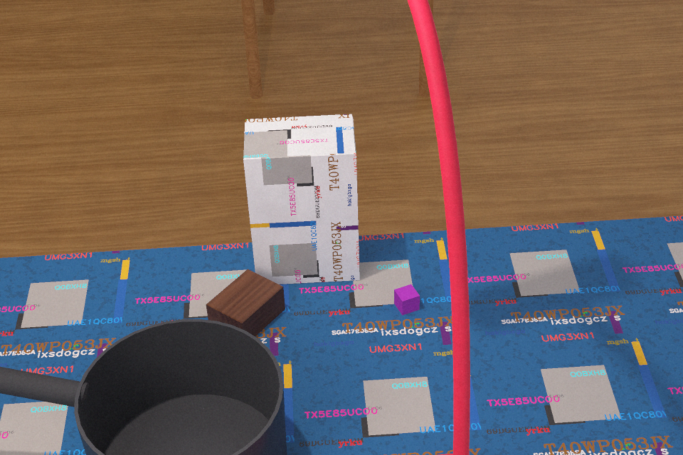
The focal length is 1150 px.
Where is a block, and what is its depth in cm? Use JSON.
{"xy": [406, 299], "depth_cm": 112.1}
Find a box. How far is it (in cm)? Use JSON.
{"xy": [303, 197], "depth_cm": 110.1}
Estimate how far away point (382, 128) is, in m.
2.470
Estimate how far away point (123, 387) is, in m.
1.008
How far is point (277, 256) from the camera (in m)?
1.147
